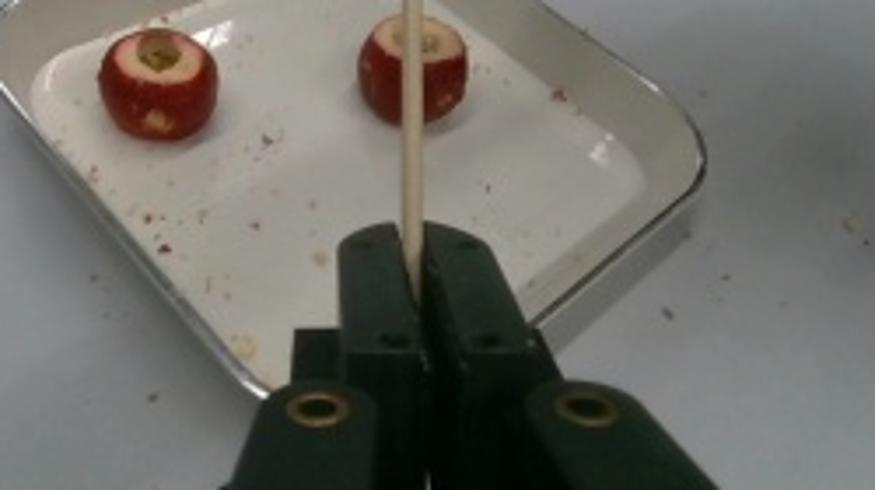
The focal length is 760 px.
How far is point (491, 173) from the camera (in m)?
0.207
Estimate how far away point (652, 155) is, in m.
0.216
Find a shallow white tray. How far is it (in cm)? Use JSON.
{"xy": [561, 152], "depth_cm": 21.7}
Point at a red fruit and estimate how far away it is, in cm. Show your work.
Pixel: (155, 78)
Edges: (99, 84), (215, 84)
Size in pixels = 215 - 99 = 116 px
Real size ≈ 2.8 cm
Depth = focal length · real size / size in pixels = 760 · 2.8 / 116 = 18.3 cm
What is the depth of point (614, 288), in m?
0.192
